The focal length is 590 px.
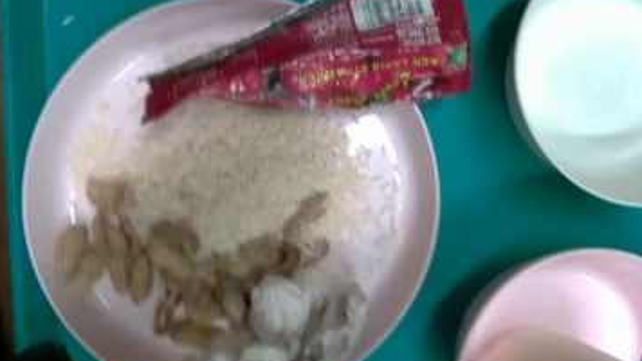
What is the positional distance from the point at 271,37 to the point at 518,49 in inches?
4.02

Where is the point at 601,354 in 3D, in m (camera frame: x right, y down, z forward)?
(0.114, 0.071, 0.233)

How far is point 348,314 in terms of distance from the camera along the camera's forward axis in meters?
0.252

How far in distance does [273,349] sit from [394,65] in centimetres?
12.8

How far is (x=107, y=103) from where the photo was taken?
0.277 meters

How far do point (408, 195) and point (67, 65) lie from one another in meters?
0.173

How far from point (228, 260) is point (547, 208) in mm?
159

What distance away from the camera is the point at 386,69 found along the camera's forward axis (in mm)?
242

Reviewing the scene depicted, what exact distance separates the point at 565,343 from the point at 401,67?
0.139 meters

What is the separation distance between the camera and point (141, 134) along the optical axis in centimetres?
27.9

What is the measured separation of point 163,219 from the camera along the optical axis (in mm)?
270

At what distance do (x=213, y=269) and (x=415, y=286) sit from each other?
92 millimetres

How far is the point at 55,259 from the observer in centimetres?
27.0

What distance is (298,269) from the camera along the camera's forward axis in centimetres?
27.4

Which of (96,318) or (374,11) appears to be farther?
(96,318)

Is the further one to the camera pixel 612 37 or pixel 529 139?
pixel 612 37

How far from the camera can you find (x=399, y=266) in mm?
279

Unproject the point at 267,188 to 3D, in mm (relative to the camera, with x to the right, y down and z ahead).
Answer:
(-24, 4, 268)

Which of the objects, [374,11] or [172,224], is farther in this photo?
[172,224]

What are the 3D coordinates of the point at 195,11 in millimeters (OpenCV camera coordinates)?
(-56, -76, 267)

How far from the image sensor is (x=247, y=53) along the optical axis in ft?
0.784
